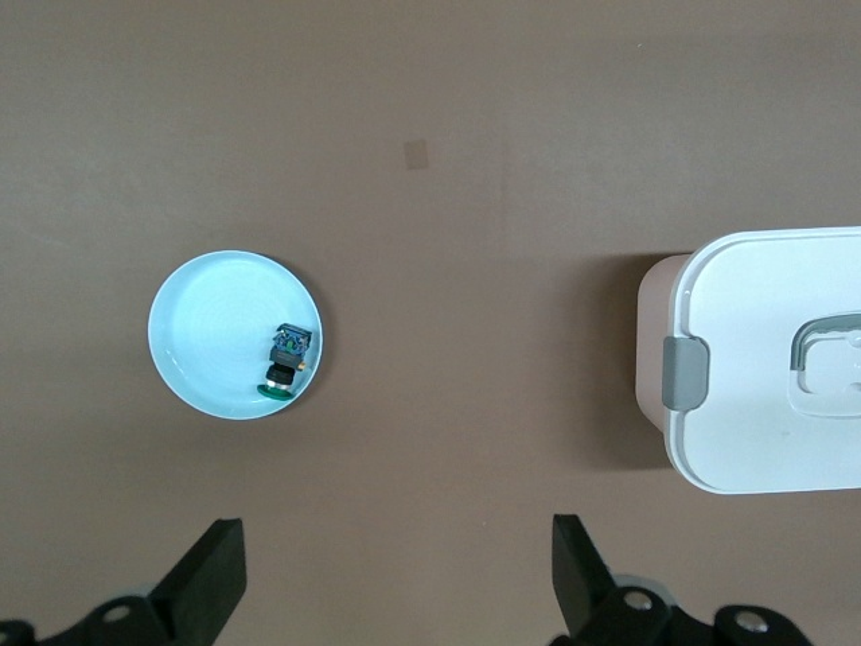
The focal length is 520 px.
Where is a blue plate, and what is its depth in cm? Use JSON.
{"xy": [217, 312], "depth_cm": 57.1}
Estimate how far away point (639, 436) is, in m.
0.618
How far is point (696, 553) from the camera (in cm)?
64.6
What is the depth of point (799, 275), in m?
0.435
